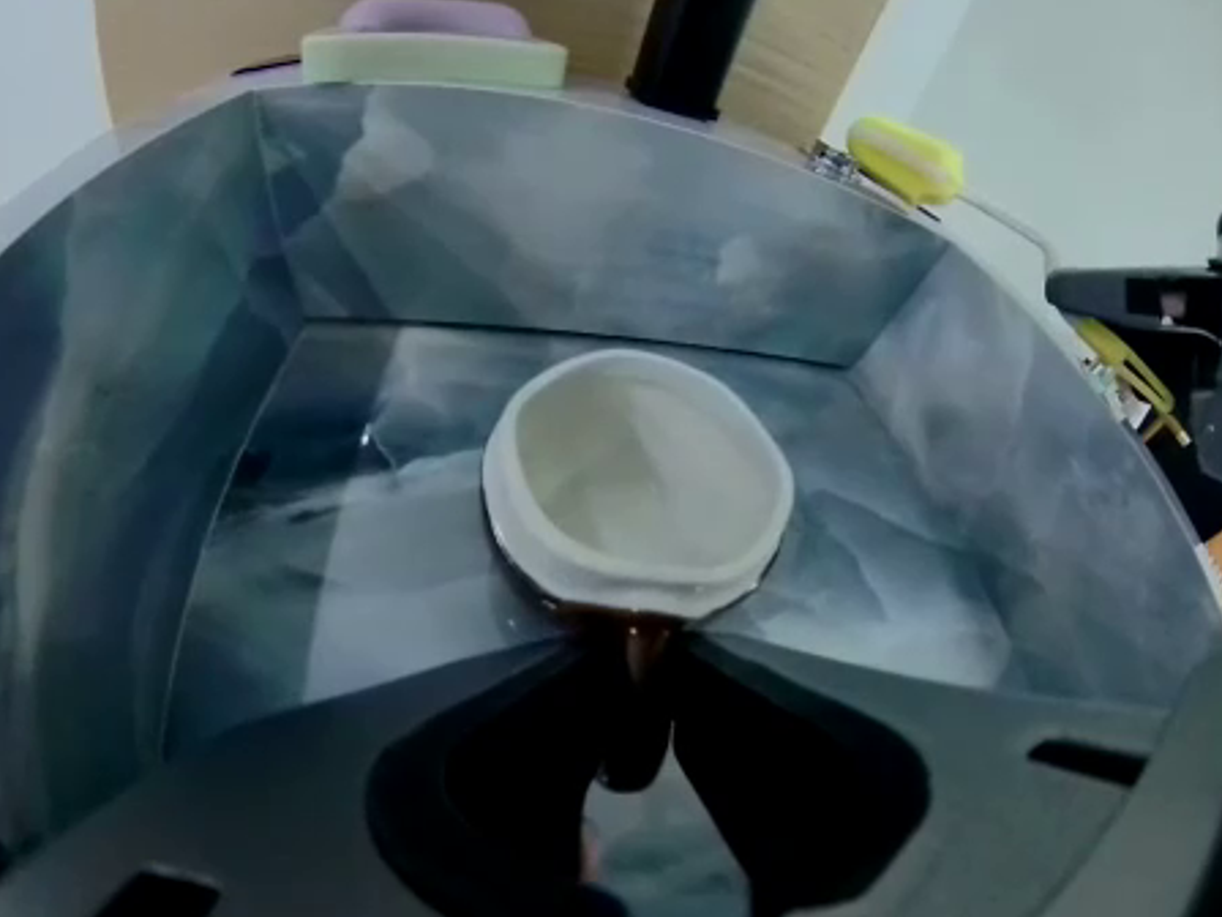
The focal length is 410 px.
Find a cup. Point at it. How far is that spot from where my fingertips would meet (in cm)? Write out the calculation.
Where the fingertips would meet: at (667, 628), depth ≈ 11.0 cm
Cup: at (636, 470), depth ≈ 16.1 cm
Forward = object depth − fingertip depth = 16.1 − 11.0 = 5.1 cm
Right of the fingertips ≈ -0.9 cm
Down from the fingertips ≈ -4.1 cm
Distance = √(forward² + right² + down²) = √(5.1² + (-0.9)² + (-4.1)²) = 6.6 cm
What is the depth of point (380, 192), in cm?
15.8
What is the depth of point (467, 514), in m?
0.16
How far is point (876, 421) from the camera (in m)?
0.29
